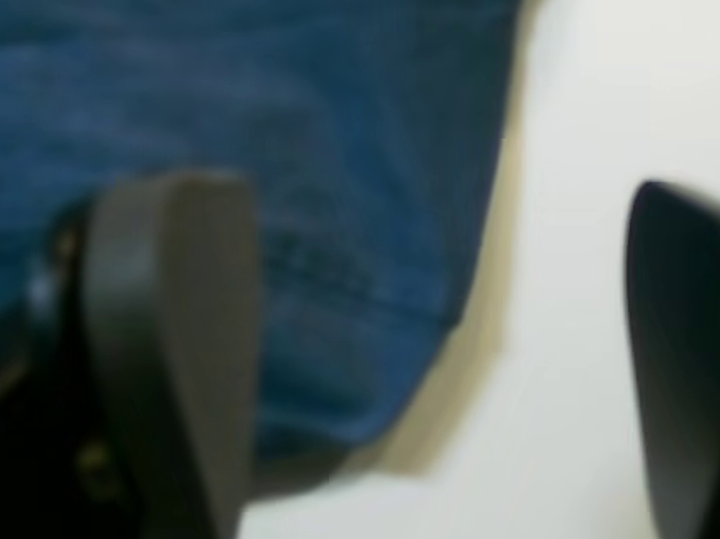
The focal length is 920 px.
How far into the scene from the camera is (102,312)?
0.084 meters

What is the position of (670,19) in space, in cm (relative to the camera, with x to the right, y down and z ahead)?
(7.3, -5.8, 21.1)

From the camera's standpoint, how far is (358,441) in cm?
18.7

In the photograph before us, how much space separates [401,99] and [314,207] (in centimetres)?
3.1

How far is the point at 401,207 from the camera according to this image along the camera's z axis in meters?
0.199

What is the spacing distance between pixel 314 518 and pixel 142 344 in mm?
117

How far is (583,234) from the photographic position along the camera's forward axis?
202 mm

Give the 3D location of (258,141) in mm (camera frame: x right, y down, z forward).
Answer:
(-21, -27, 200)

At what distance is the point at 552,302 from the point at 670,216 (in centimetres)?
10.3

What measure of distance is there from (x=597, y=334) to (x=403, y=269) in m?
0.045

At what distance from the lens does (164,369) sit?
8.5 cm

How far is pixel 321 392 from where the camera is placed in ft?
0.620

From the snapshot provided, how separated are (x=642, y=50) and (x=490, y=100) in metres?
0.038

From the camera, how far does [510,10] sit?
0.684 feet

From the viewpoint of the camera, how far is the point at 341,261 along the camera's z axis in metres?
0.196

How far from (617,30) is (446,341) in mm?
82

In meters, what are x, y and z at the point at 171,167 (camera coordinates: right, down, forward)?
(-0.039, -0.021, 0.200)

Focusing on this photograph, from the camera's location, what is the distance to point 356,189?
199 millimetres
